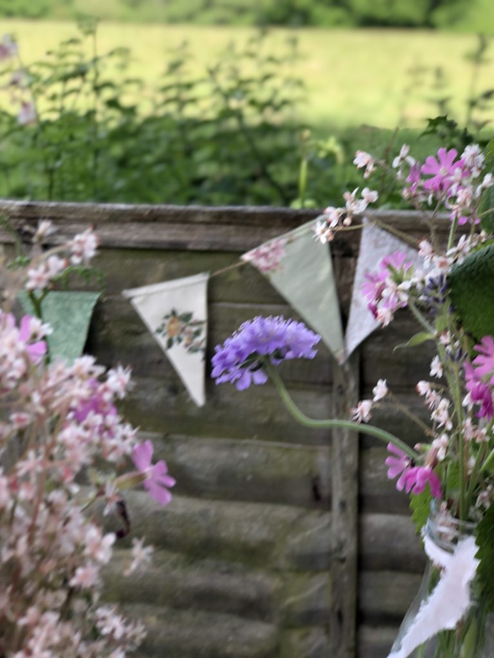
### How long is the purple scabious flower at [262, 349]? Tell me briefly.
0.053 meters.

